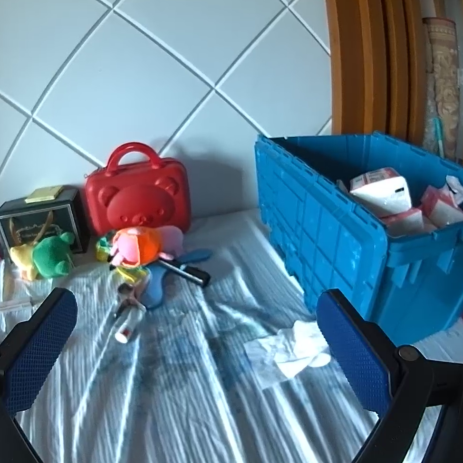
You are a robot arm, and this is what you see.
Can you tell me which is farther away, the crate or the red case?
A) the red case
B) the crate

A

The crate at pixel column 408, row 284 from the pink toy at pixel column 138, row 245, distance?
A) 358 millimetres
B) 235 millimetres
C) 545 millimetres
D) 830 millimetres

C

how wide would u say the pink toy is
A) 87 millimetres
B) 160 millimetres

A

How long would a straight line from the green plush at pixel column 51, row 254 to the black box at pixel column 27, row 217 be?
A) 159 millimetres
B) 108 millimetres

A

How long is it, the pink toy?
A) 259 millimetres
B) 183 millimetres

B

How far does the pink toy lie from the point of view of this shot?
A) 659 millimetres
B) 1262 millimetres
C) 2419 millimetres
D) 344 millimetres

A

